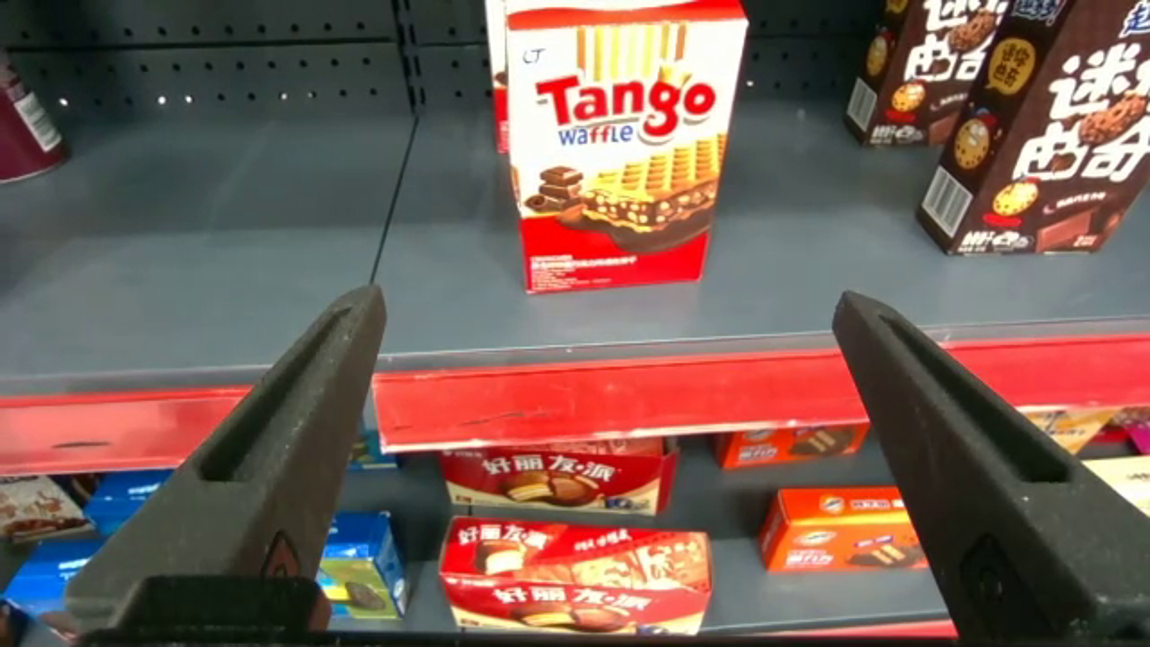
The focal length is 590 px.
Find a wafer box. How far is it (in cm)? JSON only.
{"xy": [624, 65], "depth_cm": 23.9}
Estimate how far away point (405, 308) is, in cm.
30.3
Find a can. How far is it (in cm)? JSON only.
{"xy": [33, 151], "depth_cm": 39.0}
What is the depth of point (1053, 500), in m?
0.073
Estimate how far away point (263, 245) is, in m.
0.345
